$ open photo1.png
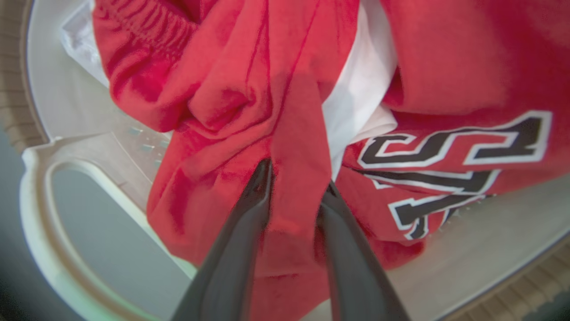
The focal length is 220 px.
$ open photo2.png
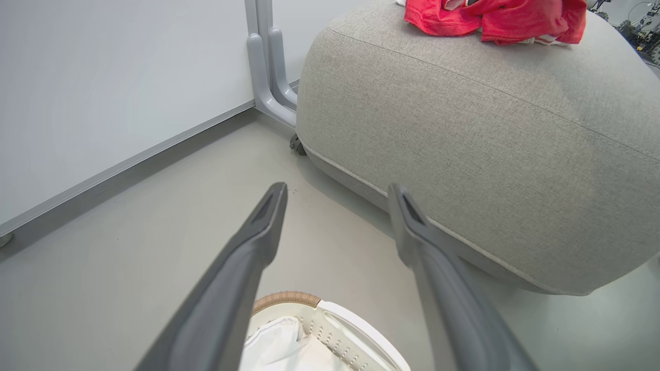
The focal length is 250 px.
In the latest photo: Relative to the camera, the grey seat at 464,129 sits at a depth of 0.309 m.
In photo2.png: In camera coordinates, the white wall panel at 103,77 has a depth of 0.382 m.
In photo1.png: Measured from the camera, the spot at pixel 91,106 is 0.108 m away.
